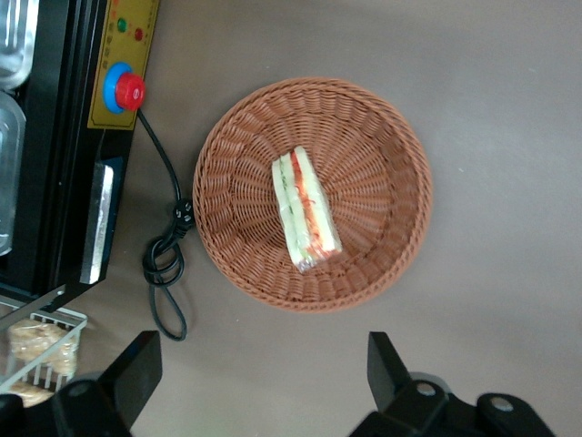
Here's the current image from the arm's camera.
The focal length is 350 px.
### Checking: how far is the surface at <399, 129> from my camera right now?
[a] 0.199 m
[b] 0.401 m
[b]

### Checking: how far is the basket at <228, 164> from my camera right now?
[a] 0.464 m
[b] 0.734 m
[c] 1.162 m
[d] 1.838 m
[a]

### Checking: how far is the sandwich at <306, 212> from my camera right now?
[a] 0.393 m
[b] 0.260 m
[a]

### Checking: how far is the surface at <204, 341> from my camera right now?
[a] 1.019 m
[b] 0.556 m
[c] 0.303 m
[b]

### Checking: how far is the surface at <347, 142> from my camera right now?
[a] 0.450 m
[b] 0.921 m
[a]

